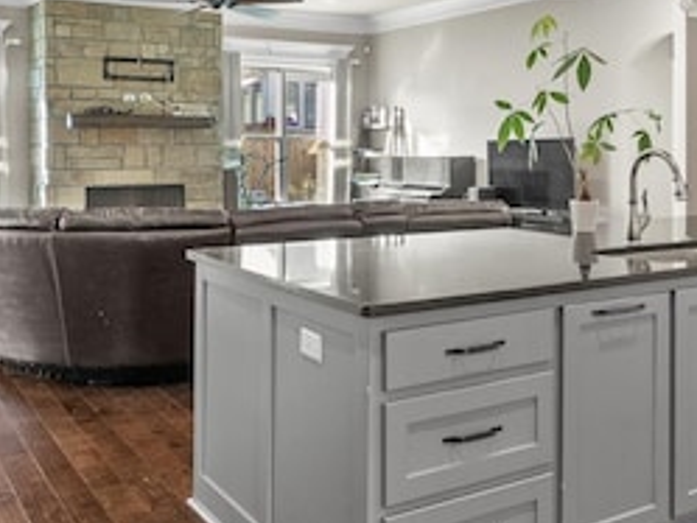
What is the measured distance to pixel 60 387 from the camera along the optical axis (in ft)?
16.0

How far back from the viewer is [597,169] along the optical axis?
7997mm

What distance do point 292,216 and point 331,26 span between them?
6.47 m

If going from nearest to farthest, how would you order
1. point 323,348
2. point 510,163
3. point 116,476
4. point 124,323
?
point 323,348 < point 116,476 < point 124,323 < point 510,163

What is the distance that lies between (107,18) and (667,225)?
6.56 metres

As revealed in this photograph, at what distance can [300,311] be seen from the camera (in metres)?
2.44

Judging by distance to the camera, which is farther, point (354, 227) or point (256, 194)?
point (256, 194)

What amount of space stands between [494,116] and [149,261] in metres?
5.30

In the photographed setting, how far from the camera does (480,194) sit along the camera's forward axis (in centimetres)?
891

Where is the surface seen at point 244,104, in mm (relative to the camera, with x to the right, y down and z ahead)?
(-1253, -1939, 10594)

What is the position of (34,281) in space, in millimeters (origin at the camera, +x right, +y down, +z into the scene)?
(-1630, 81, 4718)

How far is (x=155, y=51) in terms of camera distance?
29.4ft

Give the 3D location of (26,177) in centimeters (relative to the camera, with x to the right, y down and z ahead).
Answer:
(-327, -89, 908)

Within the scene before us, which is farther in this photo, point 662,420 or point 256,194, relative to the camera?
point 256,194

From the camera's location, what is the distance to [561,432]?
248cm

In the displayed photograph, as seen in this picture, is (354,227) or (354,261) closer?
(354,261)

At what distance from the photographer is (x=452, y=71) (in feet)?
31.3

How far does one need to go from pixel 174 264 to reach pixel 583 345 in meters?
2.65

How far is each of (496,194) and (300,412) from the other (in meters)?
6.79

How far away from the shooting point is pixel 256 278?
257 centimetres

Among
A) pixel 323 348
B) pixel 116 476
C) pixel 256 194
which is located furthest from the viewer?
pixel 256 194

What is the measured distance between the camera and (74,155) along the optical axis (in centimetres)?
870

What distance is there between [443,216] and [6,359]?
2625 mm
